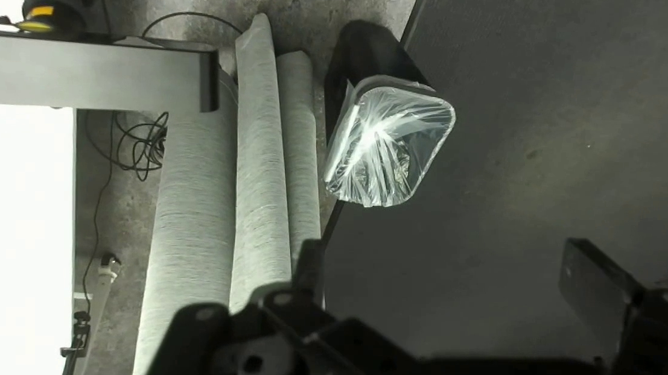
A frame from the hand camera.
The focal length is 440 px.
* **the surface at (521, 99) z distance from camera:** 195cm.
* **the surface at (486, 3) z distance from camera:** 162cm.
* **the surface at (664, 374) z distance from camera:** 8cm.
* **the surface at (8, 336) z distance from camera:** 110cm.
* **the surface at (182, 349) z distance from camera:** 10cm.
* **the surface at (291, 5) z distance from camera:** 153cm.
